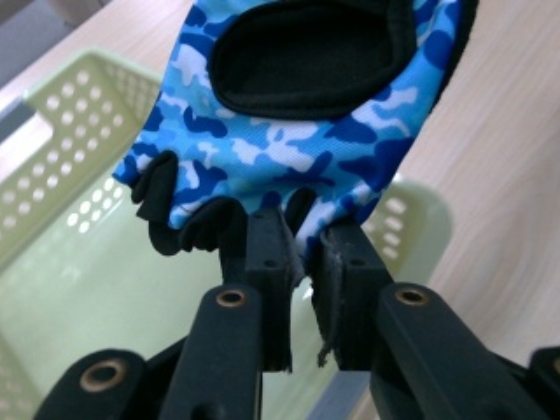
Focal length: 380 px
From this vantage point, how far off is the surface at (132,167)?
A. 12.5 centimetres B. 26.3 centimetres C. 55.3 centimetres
A
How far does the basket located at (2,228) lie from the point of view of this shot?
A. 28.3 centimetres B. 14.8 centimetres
A
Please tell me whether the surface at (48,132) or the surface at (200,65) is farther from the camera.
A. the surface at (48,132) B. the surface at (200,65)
A
